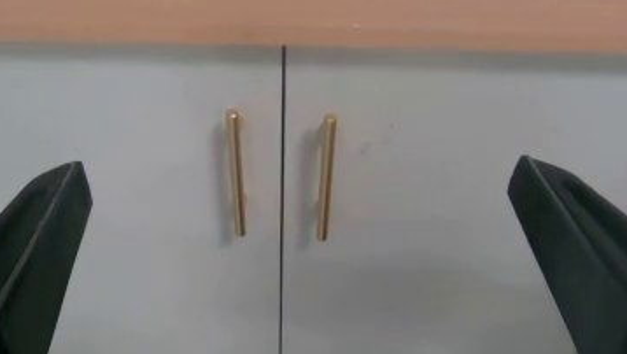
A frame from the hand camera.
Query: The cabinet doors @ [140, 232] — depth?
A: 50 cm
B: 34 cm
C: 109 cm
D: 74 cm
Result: A
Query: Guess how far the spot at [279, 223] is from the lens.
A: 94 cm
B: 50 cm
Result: B
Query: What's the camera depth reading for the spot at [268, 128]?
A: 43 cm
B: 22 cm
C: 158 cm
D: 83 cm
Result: A
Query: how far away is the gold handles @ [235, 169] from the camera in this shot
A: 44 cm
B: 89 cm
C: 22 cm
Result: A
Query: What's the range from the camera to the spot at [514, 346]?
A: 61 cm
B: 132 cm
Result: A
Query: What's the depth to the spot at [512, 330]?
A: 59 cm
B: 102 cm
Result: A
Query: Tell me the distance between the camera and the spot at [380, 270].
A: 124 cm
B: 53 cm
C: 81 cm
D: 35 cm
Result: B
